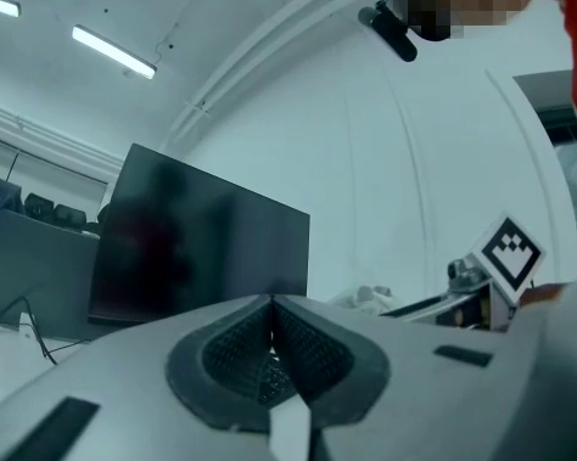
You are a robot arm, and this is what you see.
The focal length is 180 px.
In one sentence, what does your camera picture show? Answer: It shows a low, tilted view over a pale surface in a white room, with a gripper's dark fingers in front, a big blank screen to the left and a square patterned marker to the right.
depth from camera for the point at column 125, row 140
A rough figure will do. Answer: About 216 centimeters from the camera.
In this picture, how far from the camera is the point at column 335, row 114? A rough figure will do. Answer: Close to 99 centimeters.
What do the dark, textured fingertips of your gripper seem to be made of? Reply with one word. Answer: Rubber
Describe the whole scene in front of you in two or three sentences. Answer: I'm looking across a pale surface in a white-walled room, with dark, textured gripper fingers at the bottom of my view. A large dark screen stands on the left, and on the right there is some equipment with a black and white pixel-patterned marker tilted on it. Pipes run along the top of the wall, and tube lights hang from the ceiling.
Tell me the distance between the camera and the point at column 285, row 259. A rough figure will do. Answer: It's 59 centimeters away.
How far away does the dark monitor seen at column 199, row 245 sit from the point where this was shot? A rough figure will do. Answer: Depth: 39 centimeters.
